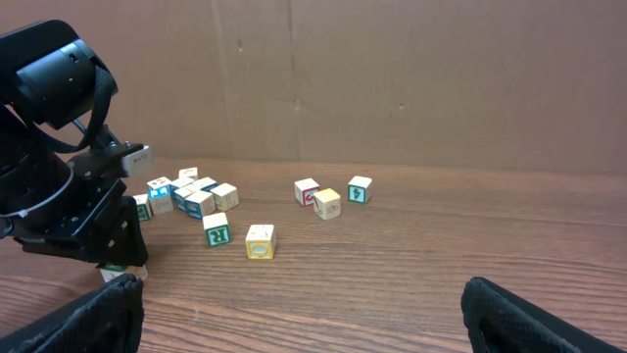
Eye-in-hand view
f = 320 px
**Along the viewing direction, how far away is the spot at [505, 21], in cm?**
The spot at [505, 21] sits about 48.0 centimetres away.

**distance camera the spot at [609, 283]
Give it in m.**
The camera is 0.323 metres from the spot at [609, 283].

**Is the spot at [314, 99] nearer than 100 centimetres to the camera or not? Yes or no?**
yes

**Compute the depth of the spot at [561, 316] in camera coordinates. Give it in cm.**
Roughly 29.1 centimetres.

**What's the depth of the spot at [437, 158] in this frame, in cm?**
The spot at [437, 158] sits about 59.2 centimetres away.

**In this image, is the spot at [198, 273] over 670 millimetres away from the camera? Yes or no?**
no

